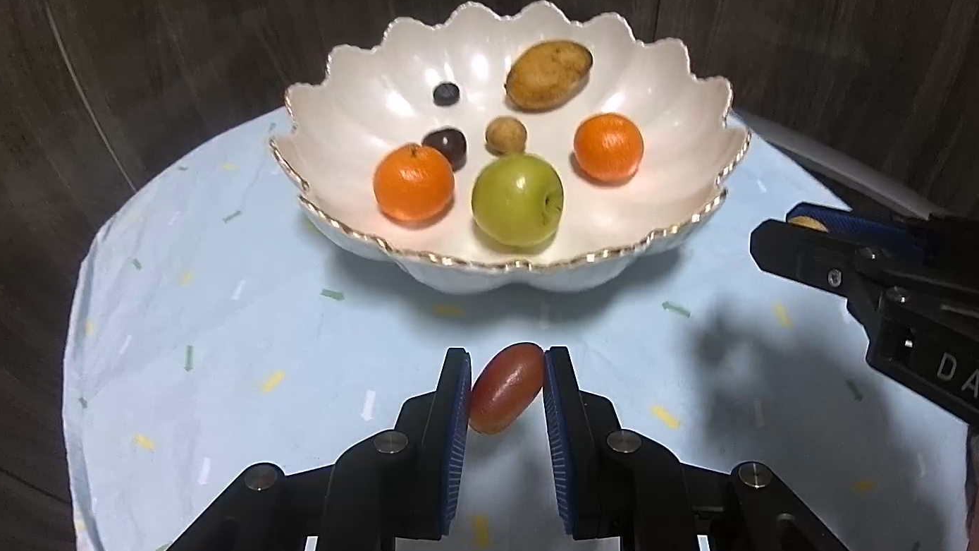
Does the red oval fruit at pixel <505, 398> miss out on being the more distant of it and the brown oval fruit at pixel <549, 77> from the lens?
yes
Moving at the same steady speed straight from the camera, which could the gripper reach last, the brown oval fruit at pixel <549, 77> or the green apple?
the brown oval fruit
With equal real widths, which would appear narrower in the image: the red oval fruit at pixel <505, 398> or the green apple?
the green apple
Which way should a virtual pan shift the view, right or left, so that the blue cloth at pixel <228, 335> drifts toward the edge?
right
